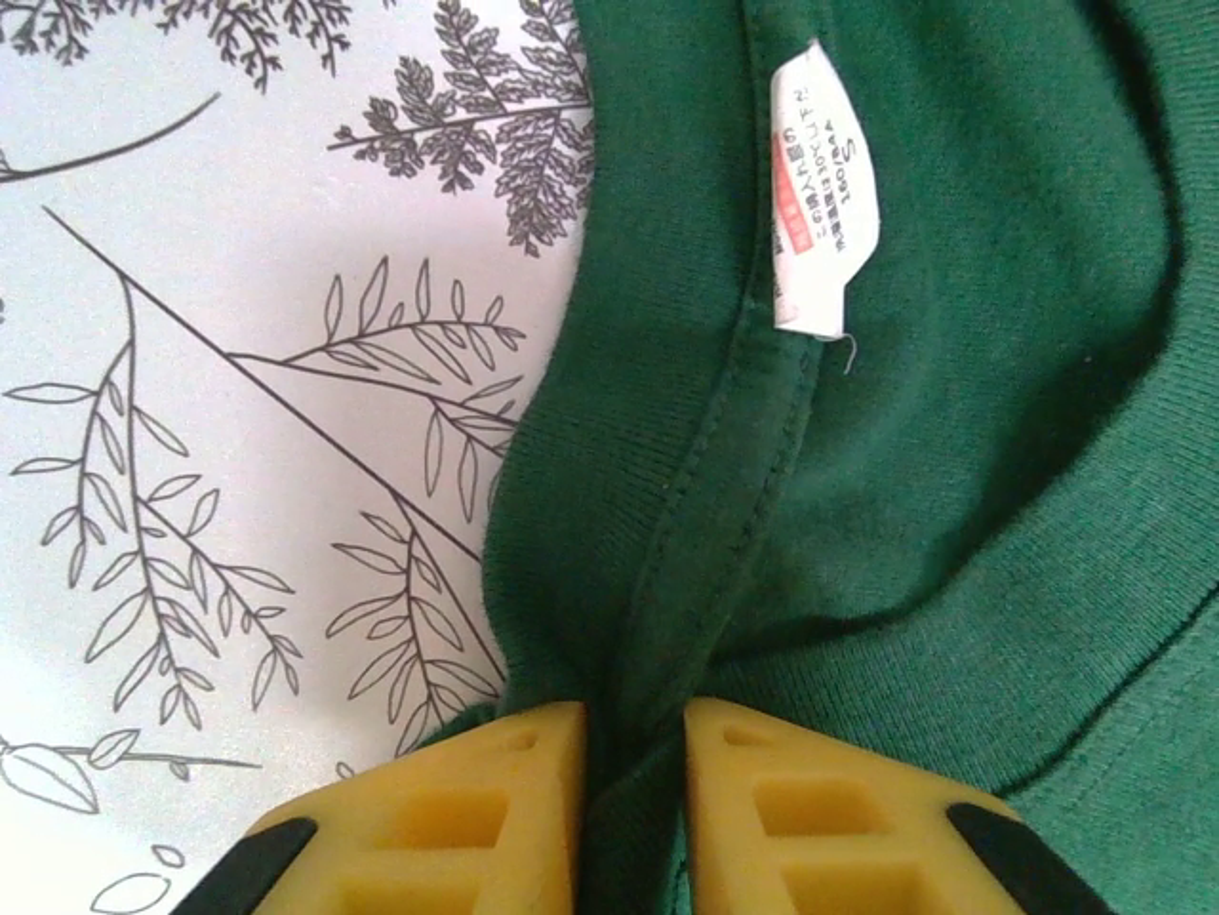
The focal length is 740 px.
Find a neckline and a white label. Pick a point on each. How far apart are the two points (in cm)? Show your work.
Neckline: pixel (658, 572), depth ≈ 8.6 cm
White label: pixel (818, 191), depth ≈ 8.5 cm
Offset in the image plane ≈ 4.7 cm
Depth offset = 8.6 - 8.5 = 0.1 cm
Straight-line distance = √(offset in the image plane² + depth offset²) = √(4.7² + 0.1²) = 4.7 cm
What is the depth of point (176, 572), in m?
0.087
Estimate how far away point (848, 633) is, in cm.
9.2
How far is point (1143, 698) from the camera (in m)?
0.096
